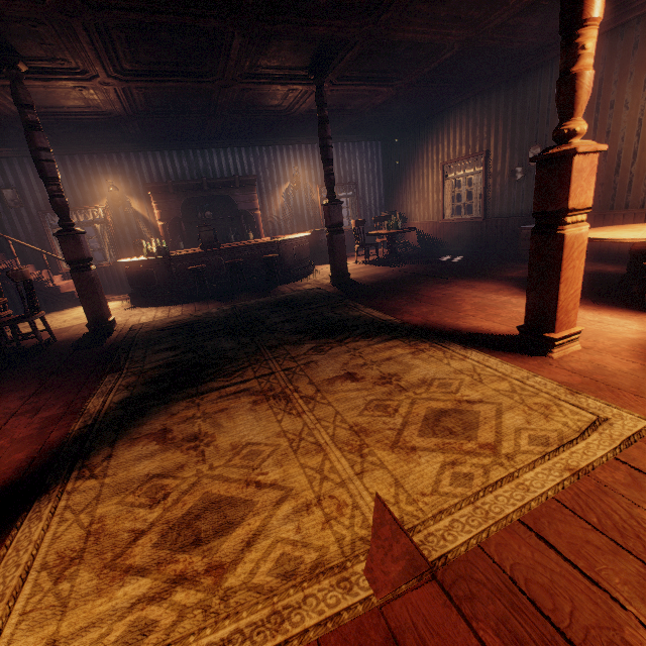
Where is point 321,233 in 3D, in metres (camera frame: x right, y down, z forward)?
(-0.05, -2.83, 10.23)

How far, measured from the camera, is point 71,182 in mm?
8703

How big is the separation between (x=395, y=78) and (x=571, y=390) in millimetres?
7152

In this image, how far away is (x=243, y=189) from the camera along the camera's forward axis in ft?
32.8

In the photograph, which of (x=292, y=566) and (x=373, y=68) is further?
(x=373, y=68)

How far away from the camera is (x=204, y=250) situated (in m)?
7.65

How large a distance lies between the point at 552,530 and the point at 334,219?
5.93 metres

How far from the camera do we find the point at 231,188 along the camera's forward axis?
388 inches

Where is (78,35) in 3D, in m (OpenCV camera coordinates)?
(-3.12, -3.66, 4.12)

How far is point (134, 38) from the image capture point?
4324 mm

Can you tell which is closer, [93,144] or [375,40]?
[375,40]

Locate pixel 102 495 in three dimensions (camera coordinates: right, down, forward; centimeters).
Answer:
(-127, 99, 186)

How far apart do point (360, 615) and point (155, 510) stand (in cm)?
116

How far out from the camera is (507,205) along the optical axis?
7789 millimetres

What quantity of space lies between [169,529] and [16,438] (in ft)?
6.57

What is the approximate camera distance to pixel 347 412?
2352 millimetres

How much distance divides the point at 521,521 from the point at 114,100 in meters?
8.43

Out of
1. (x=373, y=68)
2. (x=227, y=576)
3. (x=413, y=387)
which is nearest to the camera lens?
(x=227, y=576)

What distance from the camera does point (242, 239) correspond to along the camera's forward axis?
1067 cm

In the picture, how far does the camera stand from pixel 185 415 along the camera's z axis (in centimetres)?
257

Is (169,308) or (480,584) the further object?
(169,308)

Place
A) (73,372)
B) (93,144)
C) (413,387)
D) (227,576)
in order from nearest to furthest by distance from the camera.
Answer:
(227,576)
(413,387)
(73,372)
(93,144)

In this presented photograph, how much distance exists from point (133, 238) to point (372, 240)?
8.13 meters
